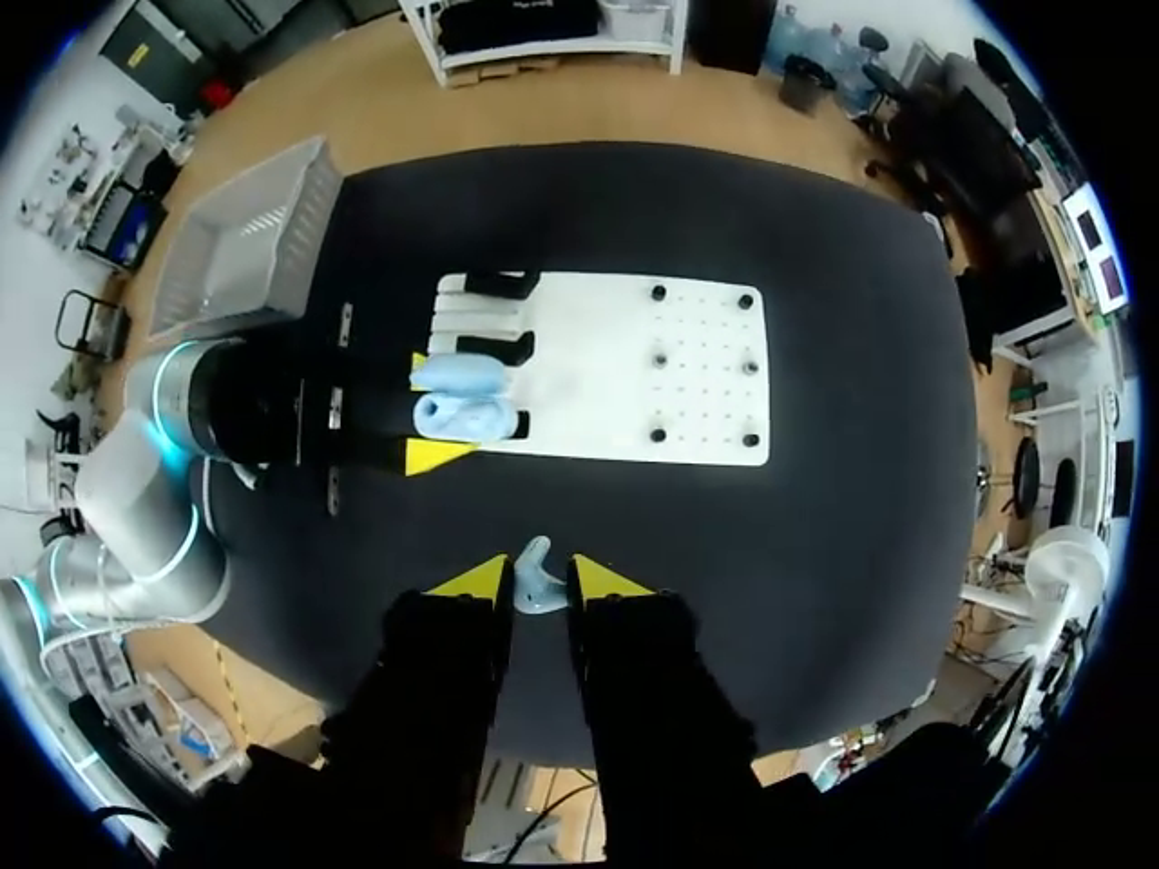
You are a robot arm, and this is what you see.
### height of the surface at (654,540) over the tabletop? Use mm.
About 0mm

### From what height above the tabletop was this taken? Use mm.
About 310mm

